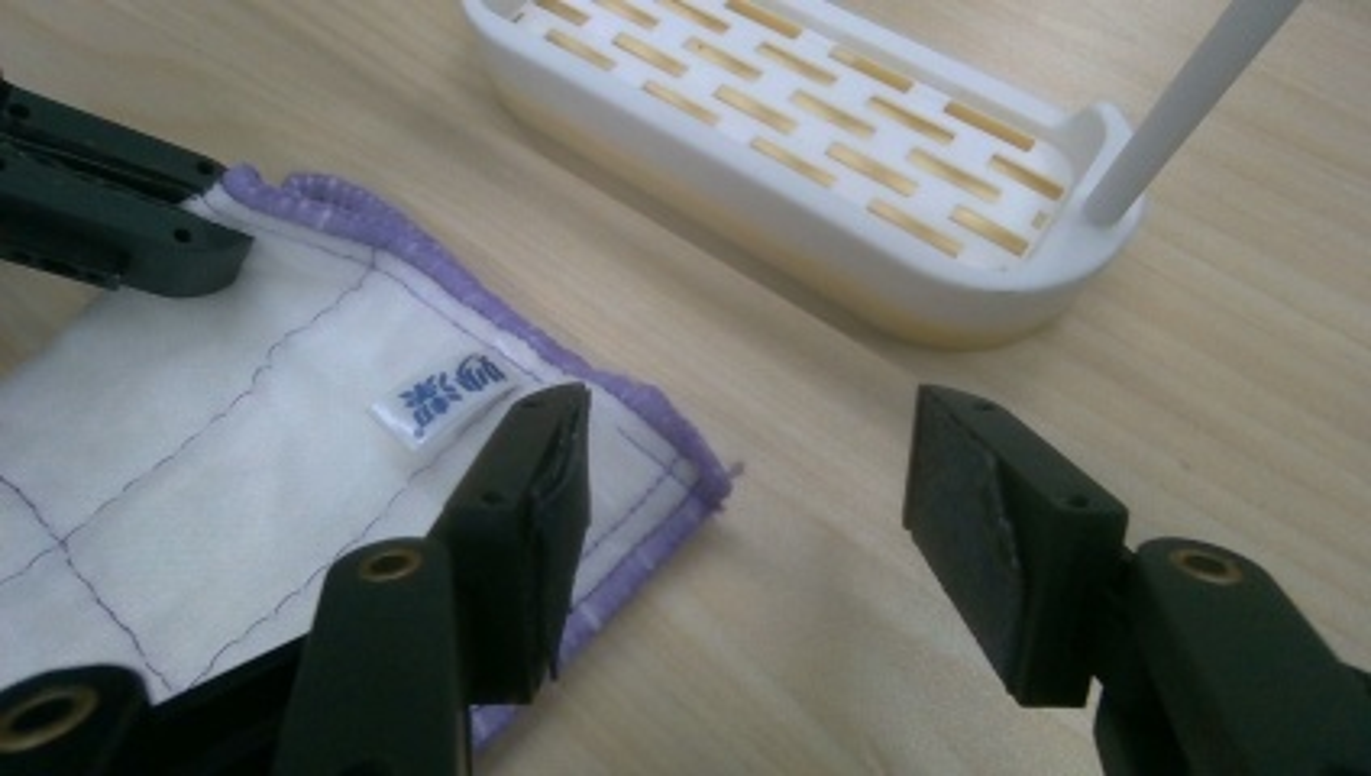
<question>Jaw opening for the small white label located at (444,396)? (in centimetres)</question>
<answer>1.4 cm</answer>
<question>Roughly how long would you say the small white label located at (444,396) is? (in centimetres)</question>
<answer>2.6 cm</answer>
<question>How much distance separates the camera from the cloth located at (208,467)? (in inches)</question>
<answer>5.7 in</answer>
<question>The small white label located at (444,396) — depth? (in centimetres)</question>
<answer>14.3 cm</answer>
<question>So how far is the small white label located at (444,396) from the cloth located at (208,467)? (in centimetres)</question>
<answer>5.2 cm</answer>
